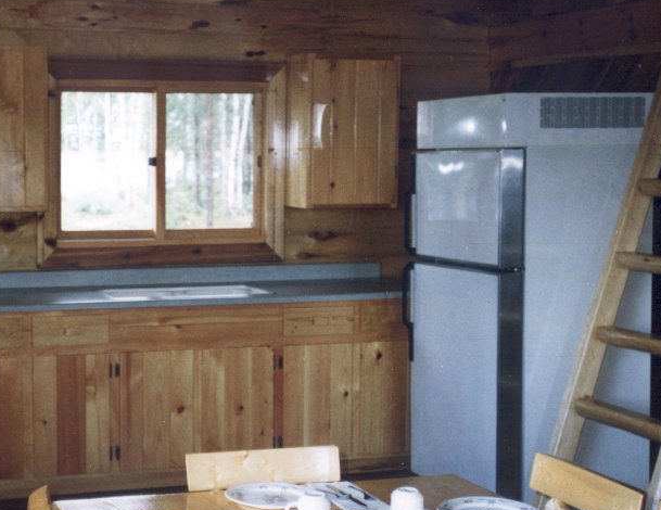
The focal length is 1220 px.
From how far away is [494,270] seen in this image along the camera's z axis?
187 inches

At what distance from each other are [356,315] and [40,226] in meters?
1.51

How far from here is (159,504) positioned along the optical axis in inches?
110

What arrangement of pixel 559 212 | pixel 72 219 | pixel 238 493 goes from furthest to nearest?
1. pixel 72 219
2. pixel 559 212
3. pixel 238 493

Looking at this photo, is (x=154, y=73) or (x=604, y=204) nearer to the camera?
(x=604, y=204)

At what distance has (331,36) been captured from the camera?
6029 mm

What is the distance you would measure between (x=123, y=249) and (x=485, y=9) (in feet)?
7.26

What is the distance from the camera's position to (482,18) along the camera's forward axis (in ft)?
20.7

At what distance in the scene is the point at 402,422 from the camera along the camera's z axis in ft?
18.6

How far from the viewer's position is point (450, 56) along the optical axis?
20.6ft

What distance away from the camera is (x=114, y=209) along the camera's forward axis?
19.2ft

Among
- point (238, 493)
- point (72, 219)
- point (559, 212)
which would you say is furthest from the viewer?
point (72, 219)

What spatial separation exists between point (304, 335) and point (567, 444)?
1.72 meters

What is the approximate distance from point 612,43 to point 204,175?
6.60ft

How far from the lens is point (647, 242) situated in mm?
4827

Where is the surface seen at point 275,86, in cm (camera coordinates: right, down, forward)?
(-27, -82, 598)

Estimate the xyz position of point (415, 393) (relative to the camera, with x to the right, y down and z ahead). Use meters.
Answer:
(0.38, 0.62, 5.43)

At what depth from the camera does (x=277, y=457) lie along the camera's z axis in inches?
121

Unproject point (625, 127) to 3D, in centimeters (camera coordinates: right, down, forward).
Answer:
(113, -49, 474)

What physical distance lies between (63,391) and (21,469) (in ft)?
1.21

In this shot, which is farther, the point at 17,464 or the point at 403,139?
the point at 403,139

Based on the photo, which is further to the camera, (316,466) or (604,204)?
(604,204)

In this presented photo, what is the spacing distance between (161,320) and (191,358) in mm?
219
